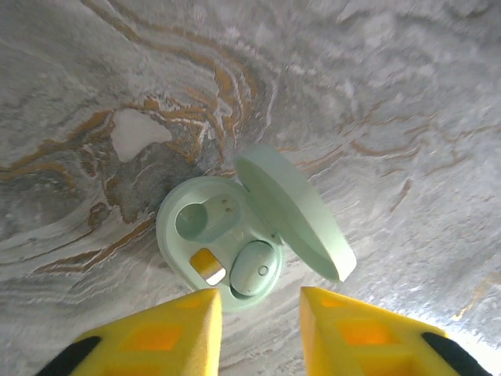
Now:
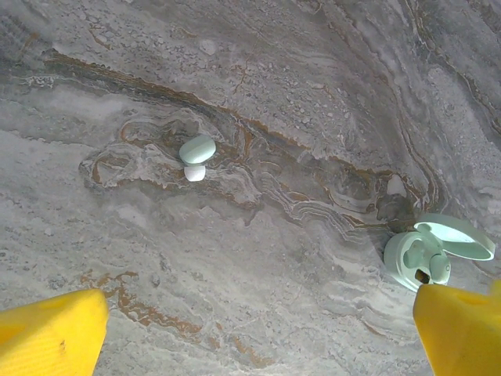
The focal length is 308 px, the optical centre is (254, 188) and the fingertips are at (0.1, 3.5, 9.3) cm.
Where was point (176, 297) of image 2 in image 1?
out of view
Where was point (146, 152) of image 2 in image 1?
out of view
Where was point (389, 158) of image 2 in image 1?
[83, 86]
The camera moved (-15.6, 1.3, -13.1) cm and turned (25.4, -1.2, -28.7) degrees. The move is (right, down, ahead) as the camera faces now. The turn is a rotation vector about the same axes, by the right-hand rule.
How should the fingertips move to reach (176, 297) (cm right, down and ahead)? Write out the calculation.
Match in image 1: out of view, so can't triangulate
Depth ≈ 17.5 cm
Right of the camera = (x - centre x) * depth / focal length = (176 - 254) * 17.5 / 308 = -4.4 cm
Down from the camera = (y - centre y) * depth / focal length = (297 - 188) * 17.5 / 308 = 6.2 cm
Offset = (right, down, depth) - fingertips = (-4.4, 6.2, 17.5) - (0.1, 3.5, 9.3) = (-4.5, 2.7, 8.2) cm
Is that point where the fingertips would close? no
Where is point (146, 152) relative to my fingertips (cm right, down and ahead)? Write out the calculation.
Match in image 1: out of view, so can't triangulate
Depth ≈ 17.6 cm
Right of the camera = (x - centre x) * depth / focal length = (146 - 254) * 17.6 / 308 = -6.2 cm
Down from the camera = (y - centre y) * depth / focal length = (152 - 188) * 17.6 / 308 = -2.1 cm
Offset = (right, down, depth) - fingertips = (-6.2, -2.1, 17.6) - (0.1, 3.5, 9.3) = (-6.3, -5.6, 8.3) cm
Is that point where the fingertips would close? no
